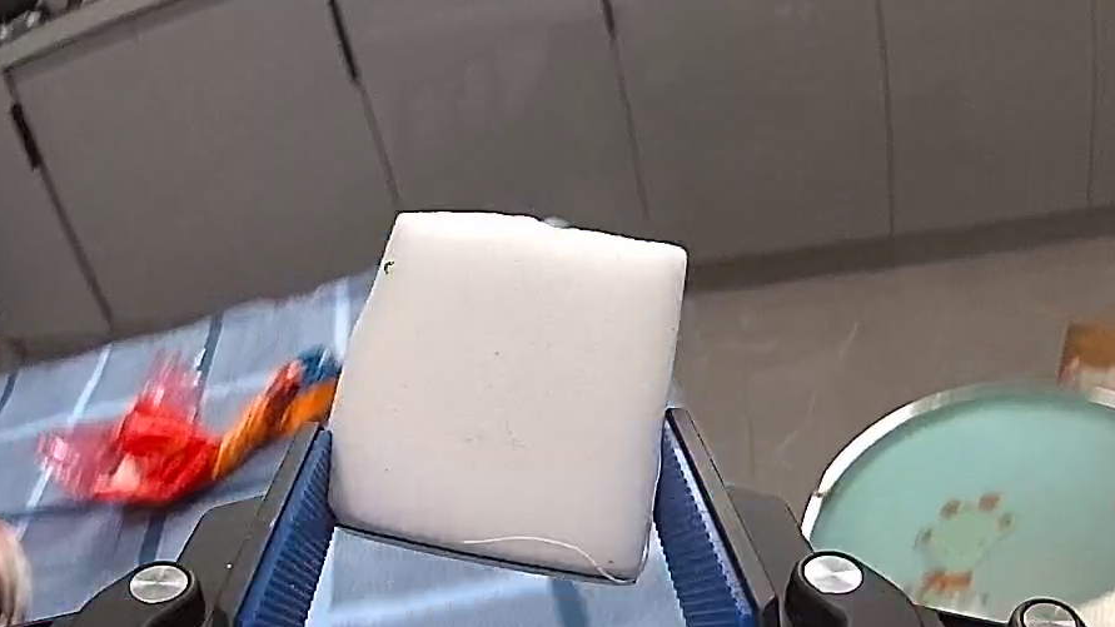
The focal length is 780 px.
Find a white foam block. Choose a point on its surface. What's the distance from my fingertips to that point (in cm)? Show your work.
Where the fingertips would meet: at (491, 454), depth: about 12.9 cm
White foam block: at (511, 348), depth: about 12.0 cm
Ahead = object depth - fingertip depth = 12.0 - 12.9 = -0.9 cm
Right of the fingertips: about 0.3 cm
Down from the fingertips: about -2.0 cm
Total distance = sqrt(ahead^2 + right^2 + down^2) = sqrt((-0.9)^2 + 0.3^2 + (-2.0)^2) = 2.2 cm
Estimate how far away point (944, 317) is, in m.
1.10
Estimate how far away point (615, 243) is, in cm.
13.0
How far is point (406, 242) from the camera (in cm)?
13.3
